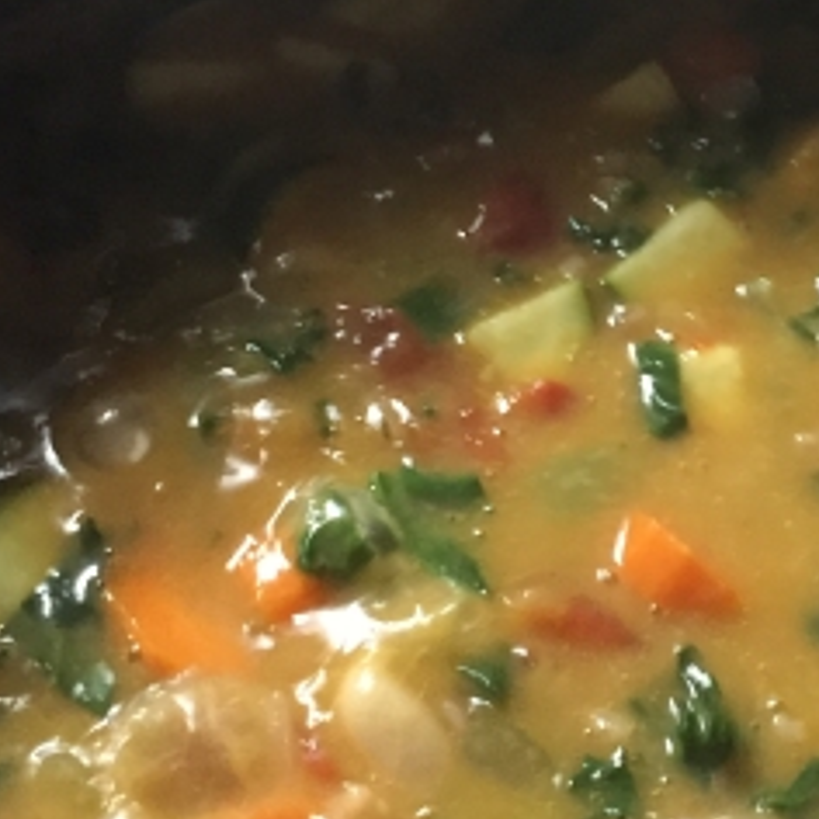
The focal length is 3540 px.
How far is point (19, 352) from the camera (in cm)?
45.2
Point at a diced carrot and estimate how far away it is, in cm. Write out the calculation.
Pixel: (171, 622)
Edges: (109, 581), (241, 671)
Apparent size = √((241 − 109)² + (671 − 581)²) = 160 px
Actual size ≈ 1.9 cm
Depth = focal length × actual size ÷ apparent size = 3540 × 1.9 ÷ 160 = 42.0 cm
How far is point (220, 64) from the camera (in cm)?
48.7
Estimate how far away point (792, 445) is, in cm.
43.8
